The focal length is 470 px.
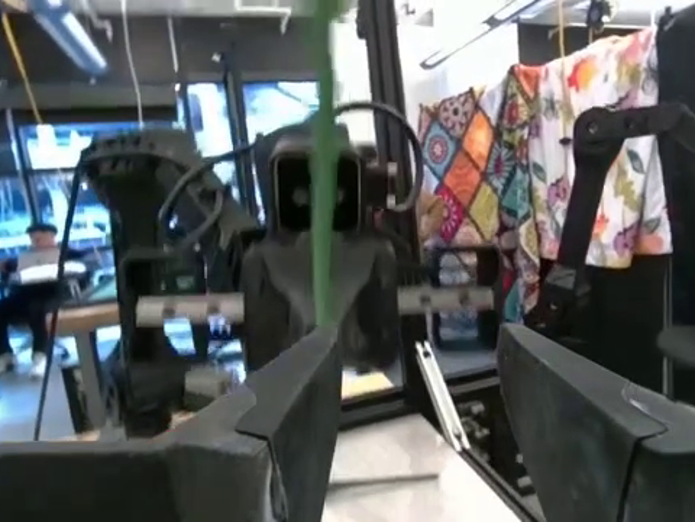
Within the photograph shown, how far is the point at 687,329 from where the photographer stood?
1.507 meters

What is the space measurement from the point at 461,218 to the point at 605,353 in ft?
4.177

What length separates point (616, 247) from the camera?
2131mm

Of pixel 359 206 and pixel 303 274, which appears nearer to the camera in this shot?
pixel 303 274

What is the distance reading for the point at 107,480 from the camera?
37mm

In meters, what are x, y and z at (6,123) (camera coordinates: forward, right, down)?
(3.811, -2.657, -1.068)

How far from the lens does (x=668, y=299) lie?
2025mm

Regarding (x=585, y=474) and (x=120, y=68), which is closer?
(x=585, y=474)

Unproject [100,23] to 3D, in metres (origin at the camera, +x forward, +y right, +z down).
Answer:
(4.046, -2.062, -1.983)

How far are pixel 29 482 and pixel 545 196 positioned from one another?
8.923ft

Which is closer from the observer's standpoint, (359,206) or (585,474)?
(585,474)

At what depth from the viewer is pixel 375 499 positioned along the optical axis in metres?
0.483

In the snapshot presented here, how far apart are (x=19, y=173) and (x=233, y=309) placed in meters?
4.471

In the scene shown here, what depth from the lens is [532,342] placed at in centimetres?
9.0

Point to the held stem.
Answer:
(326, 173)

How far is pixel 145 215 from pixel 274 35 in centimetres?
475.7

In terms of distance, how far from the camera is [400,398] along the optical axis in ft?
2.255

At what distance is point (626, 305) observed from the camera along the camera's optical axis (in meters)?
2.247
